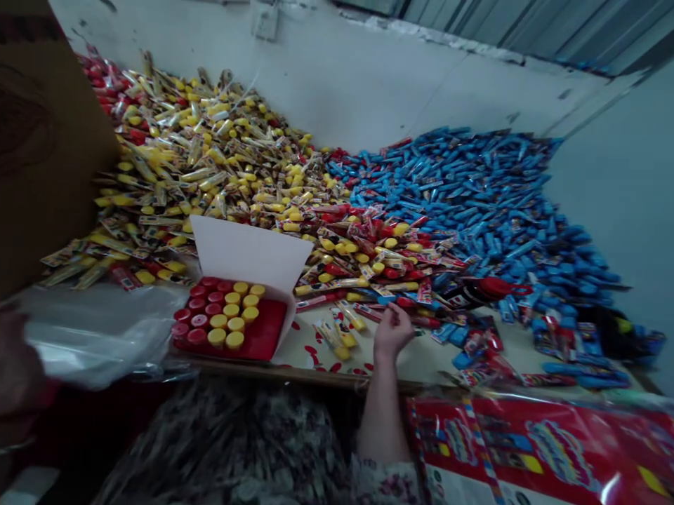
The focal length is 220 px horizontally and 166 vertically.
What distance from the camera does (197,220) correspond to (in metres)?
0.273

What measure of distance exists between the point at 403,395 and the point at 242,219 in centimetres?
63.3

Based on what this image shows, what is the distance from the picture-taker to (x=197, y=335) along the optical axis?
0.315m

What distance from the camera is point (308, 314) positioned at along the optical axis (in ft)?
1.651

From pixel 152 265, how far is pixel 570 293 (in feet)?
3.877

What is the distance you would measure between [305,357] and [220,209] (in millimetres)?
524

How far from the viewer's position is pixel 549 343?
0.674m

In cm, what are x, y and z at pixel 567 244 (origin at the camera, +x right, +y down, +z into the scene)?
(78.4, -4.0, 88.9)

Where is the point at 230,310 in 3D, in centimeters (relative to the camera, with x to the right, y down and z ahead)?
(-18.9, 13.5, 36.3)

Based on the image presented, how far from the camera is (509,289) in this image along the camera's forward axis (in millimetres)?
526

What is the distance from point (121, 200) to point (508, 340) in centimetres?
110.0

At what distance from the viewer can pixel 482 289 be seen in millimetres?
538

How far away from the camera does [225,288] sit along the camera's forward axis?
0.386m

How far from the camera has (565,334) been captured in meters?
0.671

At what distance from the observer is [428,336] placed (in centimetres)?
56.5

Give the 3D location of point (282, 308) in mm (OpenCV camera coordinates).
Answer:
(-127, 167, 483)

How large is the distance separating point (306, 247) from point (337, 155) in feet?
3.322

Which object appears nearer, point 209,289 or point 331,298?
point 209,289

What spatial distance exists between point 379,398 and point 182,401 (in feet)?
1.155
